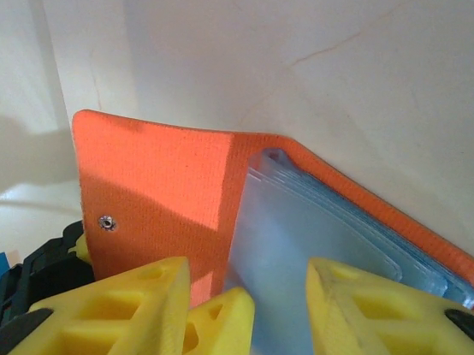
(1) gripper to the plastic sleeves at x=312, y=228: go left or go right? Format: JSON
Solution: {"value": "right"}
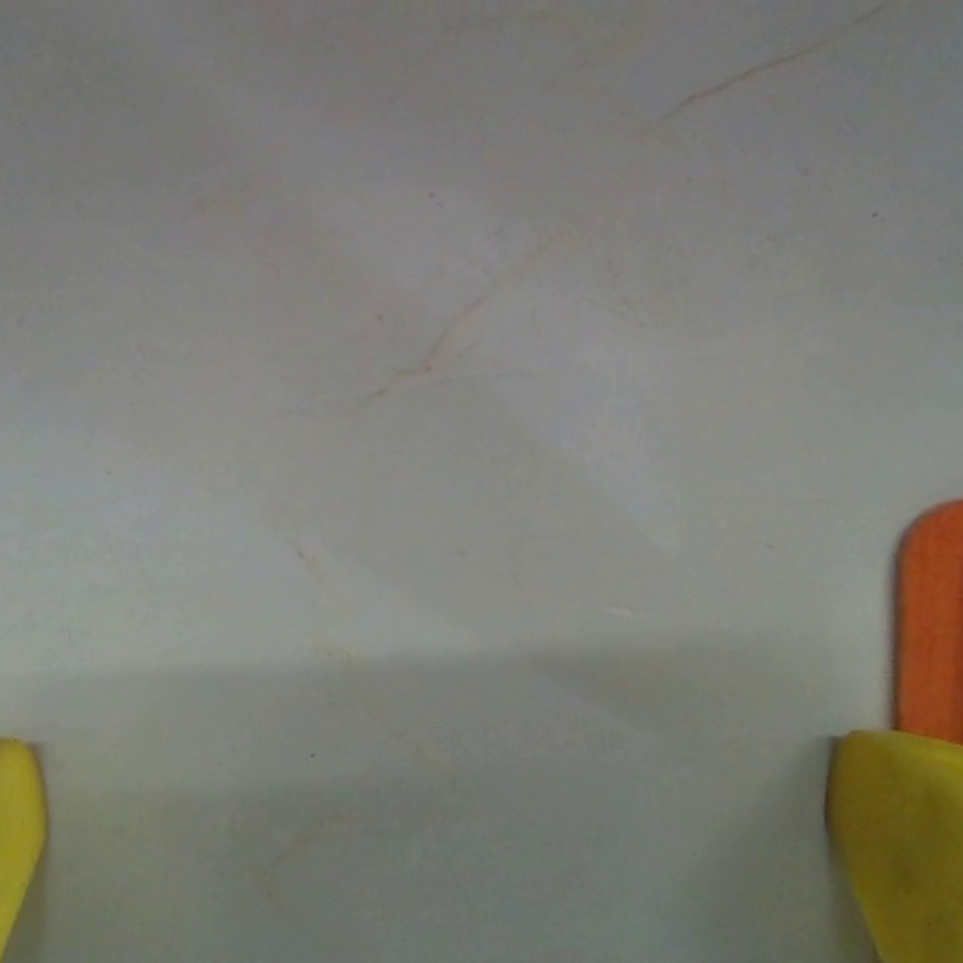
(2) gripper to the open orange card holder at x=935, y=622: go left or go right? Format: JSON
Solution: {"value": "right"}
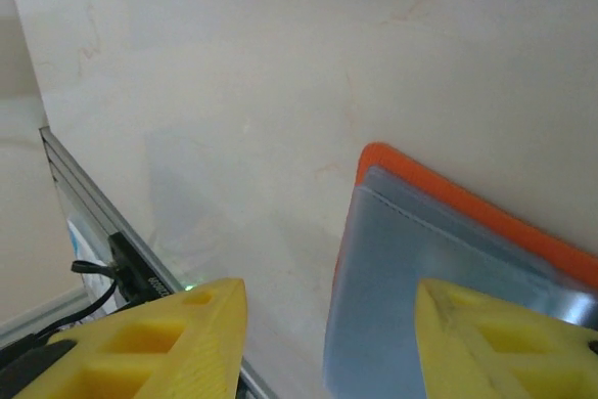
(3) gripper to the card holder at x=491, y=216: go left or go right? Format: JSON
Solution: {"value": "right"}
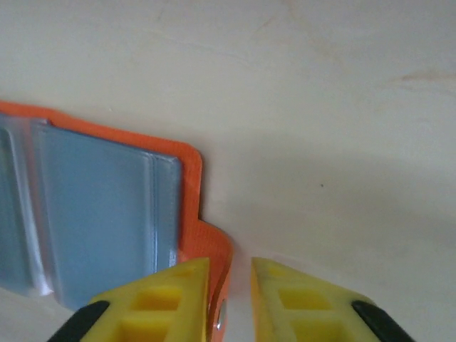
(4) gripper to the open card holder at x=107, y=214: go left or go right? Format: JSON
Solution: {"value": "left"}
